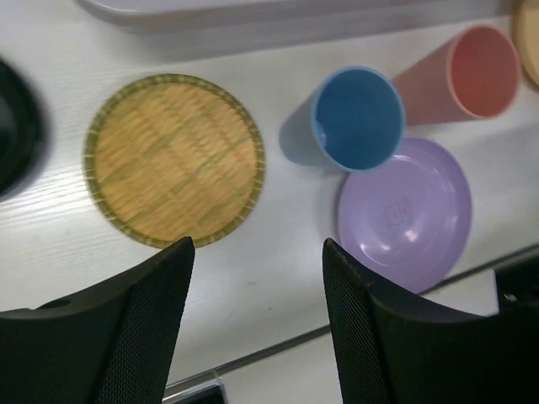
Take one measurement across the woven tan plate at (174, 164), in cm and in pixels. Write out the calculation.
True size ≈ 17.6 cm
Edges: (85, 164), (263, 156)
Apparent size = sqrt((263 - 85)^2 + (164 - 156)^2) = 178 px
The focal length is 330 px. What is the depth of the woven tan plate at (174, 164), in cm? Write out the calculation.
Distance from the camera = focal length * true size / apparent size = 330 * 17.6 / 178 = 32.6 cm
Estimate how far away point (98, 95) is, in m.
0.329
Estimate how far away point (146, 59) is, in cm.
33.9
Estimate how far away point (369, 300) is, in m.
0.081
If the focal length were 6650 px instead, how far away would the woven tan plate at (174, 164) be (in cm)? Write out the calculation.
Distance from the camera = focal length * true size / apparent size = 6650 * 17.6 / 178 = 657.5 cm
